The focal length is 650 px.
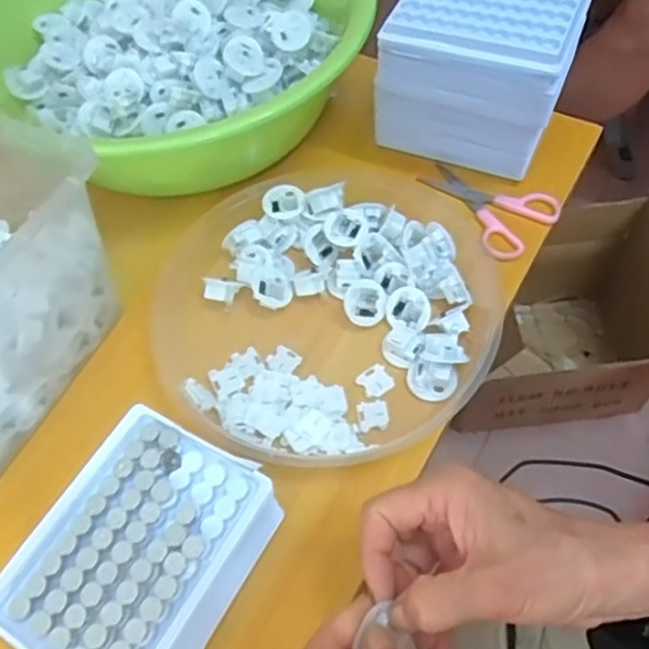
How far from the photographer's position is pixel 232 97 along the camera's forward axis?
0.503m

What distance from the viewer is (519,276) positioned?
0.477m

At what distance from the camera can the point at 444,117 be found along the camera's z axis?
49.0cm

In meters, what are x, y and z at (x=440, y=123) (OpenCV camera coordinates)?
(0.090, -0.156, 0.499)

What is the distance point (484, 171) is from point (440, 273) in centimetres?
12.2

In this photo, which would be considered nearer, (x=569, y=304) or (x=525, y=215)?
(x=525, y=215)

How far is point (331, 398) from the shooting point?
1.410 feet

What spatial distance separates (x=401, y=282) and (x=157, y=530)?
232 mm

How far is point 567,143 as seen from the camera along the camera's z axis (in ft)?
1.924

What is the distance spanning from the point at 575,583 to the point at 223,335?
28.6 cm

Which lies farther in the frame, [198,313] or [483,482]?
[198,313]

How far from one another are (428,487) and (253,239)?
258mm

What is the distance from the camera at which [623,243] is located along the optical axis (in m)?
0.909

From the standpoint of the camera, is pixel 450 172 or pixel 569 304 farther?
pixel 569 304

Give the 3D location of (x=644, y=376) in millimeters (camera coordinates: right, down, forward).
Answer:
(418, 67, 843)

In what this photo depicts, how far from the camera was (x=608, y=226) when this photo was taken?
0.874 meters

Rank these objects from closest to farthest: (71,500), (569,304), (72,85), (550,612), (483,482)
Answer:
(550,612) < (483,482) < (71,500) < (72,85) < (569,304)

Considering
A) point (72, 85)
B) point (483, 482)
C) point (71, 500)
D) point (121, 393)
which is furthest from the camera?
point (72, 85)

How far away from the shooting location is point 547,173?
61.7 centimetres

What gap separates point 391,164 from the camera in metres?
0.546

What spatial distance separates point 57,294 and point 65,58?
24.9 centimetres

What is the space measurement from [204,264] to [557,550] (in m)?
0.325

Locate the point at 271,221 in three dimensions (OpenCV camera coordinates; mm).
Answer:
(-40, -78, 486)
